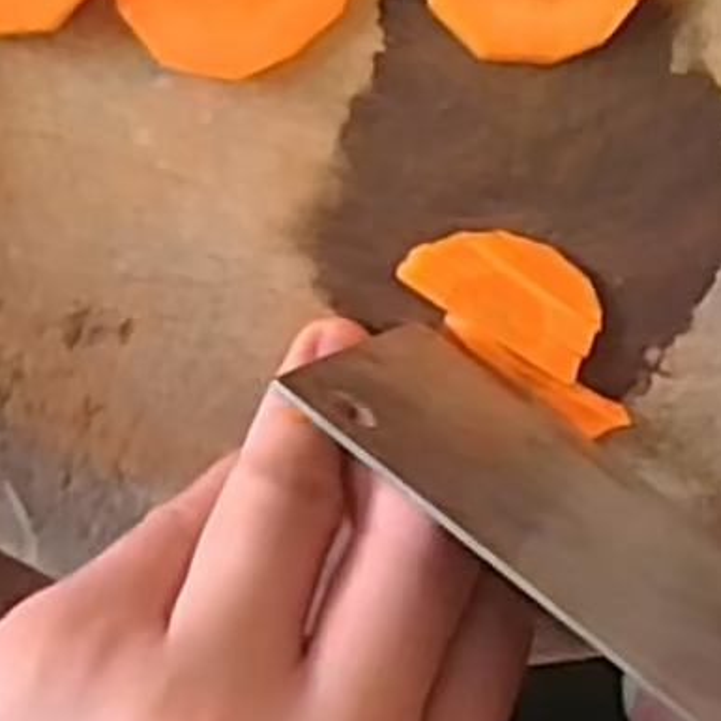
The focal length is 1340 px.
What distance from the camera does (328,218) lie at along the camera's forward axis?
0.878 ft

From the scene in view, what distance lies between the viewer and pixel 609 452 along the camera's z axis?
0.26 metres

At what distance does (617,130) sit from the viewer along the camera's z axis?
0.865ft

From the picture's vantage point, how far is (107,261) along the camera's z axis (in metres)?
0.27

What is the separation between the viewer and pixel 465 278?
0.26 meters

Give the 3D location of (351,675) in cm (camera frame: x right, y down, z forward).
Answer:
(-0.1, 4.5, 19.7)

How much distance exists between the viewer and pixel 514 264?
0.853ft

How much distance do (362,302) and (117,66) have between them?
0.07 metres

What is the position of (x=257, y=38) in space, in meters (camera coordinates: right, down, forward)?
(-0.021, -0.064, 0.264)

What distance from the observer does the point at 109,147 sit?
0.27 meters

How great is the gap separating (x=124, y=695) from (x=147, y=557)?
29mm

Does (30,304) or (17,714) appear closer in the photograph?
(17,714)

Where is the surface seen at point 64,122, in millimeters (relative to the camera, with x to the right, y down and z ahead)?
(-60, -48, 272)

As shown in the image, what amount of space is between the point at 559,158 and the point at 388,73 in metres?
0.04

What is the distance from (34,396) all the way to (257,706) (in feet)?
0.34

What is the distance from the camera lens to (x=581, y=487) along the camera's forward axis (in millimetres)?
230

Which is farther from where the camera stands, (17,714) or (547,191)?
(547,191)

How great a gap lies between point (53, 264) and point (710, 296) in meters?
0.13

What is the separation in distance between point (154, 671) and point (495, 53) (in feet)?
0.45

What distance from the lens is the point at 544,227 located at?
263 millimetres
